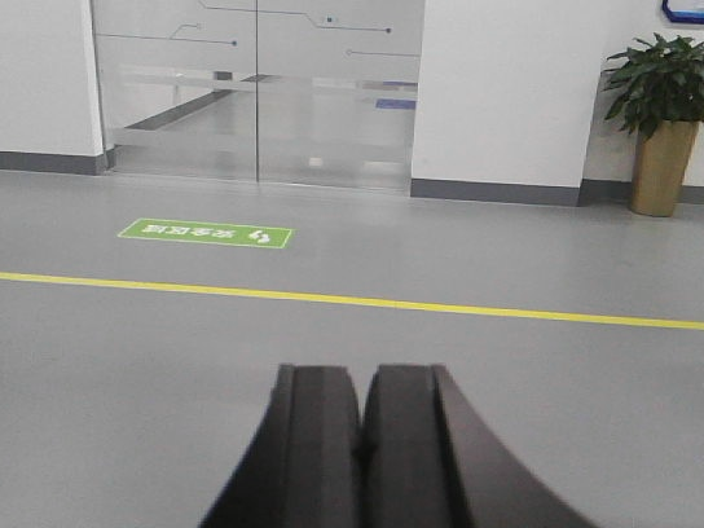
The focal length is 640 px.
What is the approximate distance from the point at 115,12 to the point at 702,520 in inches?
137.63

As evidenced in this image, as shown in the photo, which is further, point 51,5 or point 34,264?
point 51,5

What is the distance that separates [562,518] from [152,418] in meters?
1.684

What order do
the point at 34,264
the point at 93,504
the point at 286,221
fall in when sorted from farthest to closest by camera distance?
the point at 286,221 → the point at 34,264 → the point at 93,504

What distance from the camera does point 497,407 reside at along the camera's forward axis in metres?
1.746

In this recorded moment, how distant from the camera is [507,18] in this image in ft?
10.817

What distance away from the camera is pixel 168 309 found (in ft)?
7.213

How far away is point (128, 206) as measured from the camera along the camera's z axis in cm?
326.2

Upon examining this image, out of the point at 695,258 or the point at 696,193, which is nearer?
the point at 695,258

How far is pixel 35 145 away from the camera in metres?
3.723

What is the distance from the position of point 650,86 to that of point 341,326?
7.244ft

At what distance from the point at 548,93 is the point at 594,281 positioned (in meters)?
1.287

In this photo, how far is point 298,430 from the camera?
0.105m

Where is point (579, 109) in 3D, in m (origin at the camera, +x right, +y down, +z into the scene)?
(1.228, -0.836, 3.436)

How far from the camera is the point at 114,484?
1.425 meters

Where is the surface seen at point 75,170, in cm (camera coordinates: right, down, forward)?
(-159.7, -54.5, 375.3)

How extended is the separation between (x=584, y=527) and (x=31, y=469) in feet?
5.299

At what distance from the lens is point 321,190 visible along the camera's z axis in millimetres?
3657

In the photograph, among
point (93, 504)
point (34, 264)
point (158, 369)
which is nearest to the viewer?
point (93, 504)

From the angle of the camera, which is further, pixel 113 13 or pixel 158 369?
pixel 113 13

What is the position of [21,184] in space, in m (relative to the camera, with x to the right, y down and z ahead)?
(-1.794, -0.435, 3.537)

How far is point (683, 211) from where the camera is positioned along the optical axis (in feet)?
11.721

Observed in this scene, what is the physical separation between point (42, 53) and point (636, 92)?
319.2cm
